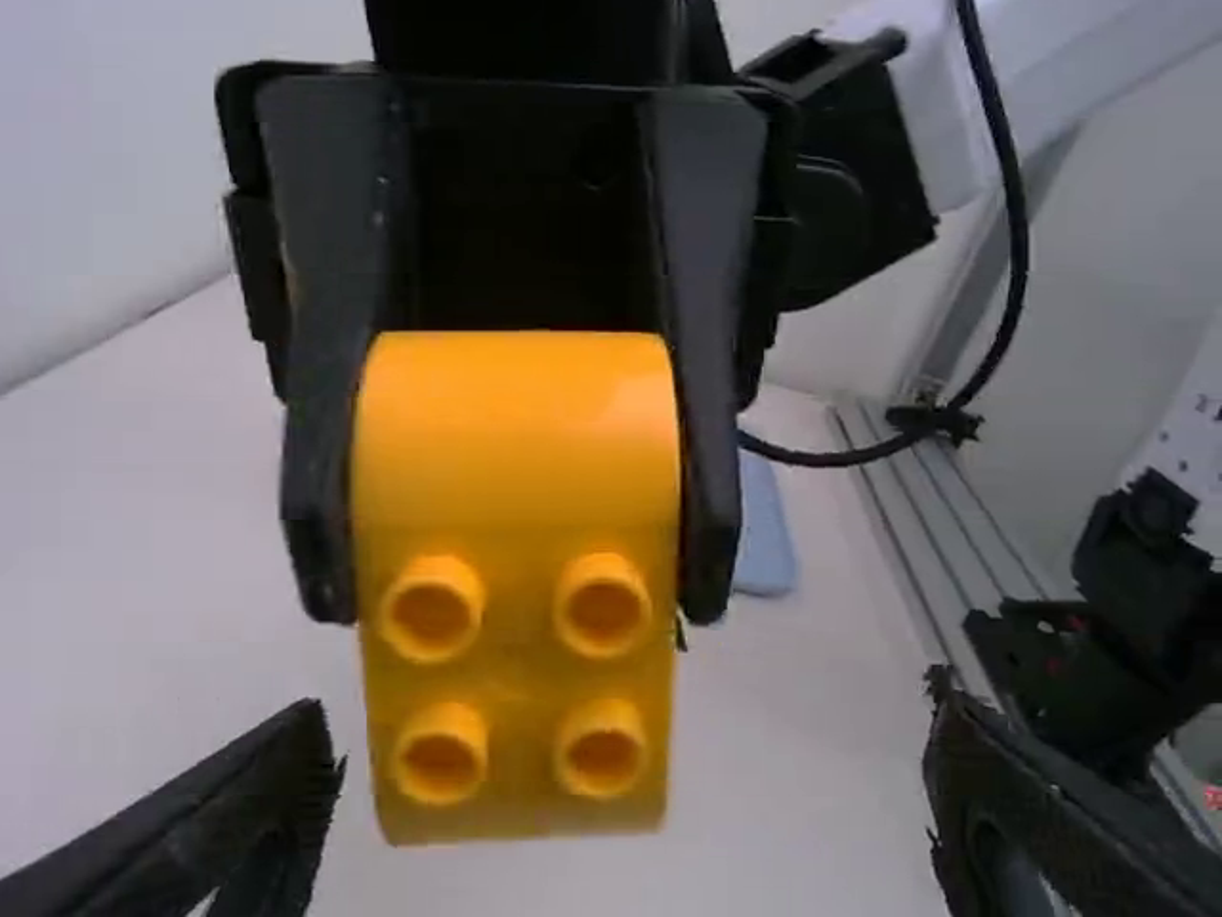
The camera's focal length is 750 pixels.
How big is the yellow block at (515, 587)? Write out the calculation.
Physical size: about 5.5 cm
Edge pixels: (515, 333), (515, 835)
Size in pixels = 835 - 333 = 502 px
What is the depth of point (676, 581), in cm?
7.6
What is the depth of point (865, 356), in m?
0.918
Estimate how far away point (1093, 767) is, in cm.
41.8
